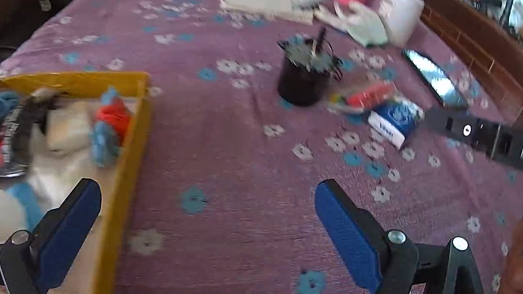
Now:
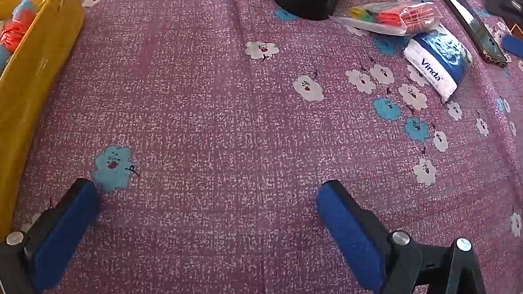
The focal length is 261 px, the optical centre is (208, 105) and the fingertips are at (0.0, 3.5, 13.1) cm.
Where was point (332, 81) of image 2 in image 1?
[317, 146]
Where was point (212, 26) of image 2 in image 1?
[241, 115]
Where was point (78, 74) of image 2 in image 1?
[158, 145]
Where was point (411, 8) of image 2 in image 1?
[371, 90]
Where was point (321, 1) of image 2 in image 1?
[311, 94]
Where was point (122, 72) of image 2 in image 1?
[188, 145]
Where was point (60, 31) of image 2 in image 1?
[148, 118]
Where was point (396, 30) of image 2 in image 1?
[358, 110]
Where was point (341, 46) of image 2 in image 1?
[323, 123]
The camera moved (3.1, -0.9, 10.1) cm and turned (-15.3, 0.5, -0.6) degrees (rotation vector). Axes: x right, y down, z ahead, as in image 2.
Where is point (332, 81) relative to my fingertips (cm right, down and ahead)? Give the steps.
Same point in image 1: (317, 146)
Lens distortion: too large to triangulate
Estimated depth ≈ 14.6 cm
Right of the camera ≈ 7.5 cm
Down from the camera ≈ -1.4 cm
From the fingertips = (right, down, depth) − fingertips = (7.5, -1.4, 14.6) − (0.0, 3.5, 13.1) = (7.5, -4.9, 1.5) cm
Would the fingertips close on that exact spot? no
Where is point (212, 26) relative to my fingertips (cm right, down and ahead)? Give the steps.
Same point in image 1: (241, 115)
Lens distortion: small
Corrected for the turn = (241, 115) rotated by (15.3, -0.5, 0.6) degrees = (240, 45)
Parallax in x = 240 − 212 = 28 px
Pixels from centre = 240 − 208 = 32 px
Depth = (focal length × move right − pixels from centre × move ahead) / parallax = (261 × 3.1 − 32 × 10.1) / 28 = (809.1 − 323.2) / 28 = 485.9 / 28 = 17.4 cm
Right of the camera = (x − centre x) × depth / focal length = (212 − 208) × 17.4 / 261 = 0.3 cm
Down from the camera = (y − centre y) × depth / focal length = (26 − 105) × 17.4 / 261 = -5.3 cm
From the fingertips = (right, down, depth) − fingertips = (0.3, -5.3, 17.4) − (0.0, 3.5, 13.1) = (0.3, -8.8, 4.3) cm
Would the fingertips close on that exact spot? no
